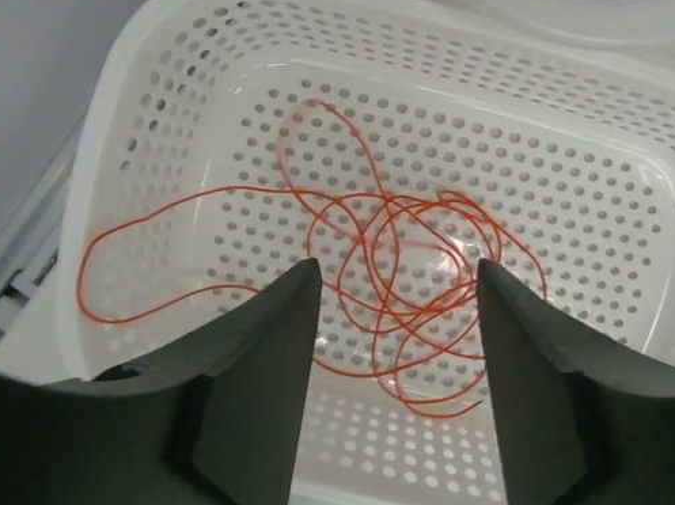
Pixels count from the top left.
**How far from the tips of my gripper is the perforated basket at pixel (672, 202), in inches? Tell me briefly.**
The perforated basket at pixel (672, 202) sits 9.9 in from the gripper's fingertips.

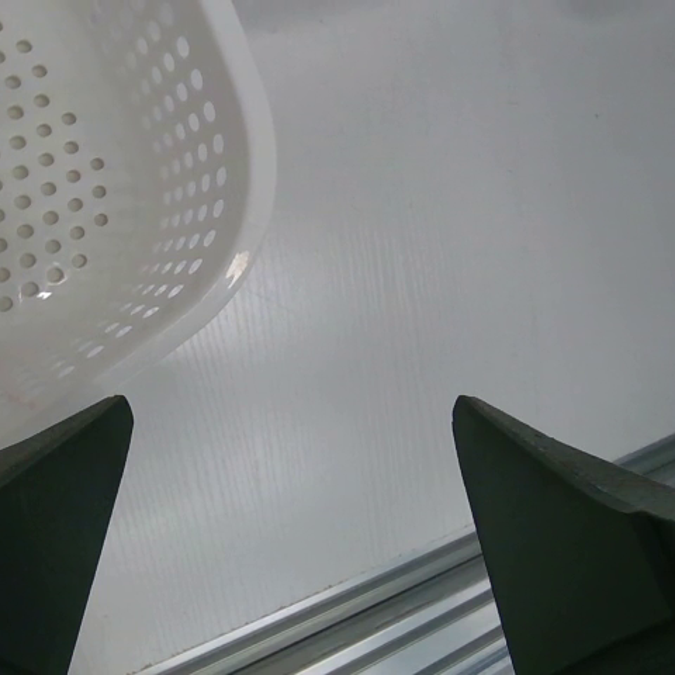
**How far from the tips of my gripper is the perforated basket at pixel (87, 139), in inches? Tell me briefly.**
The perforated basket at pixel (87, 139) sits 6.6 in from the gripper's fingertips.

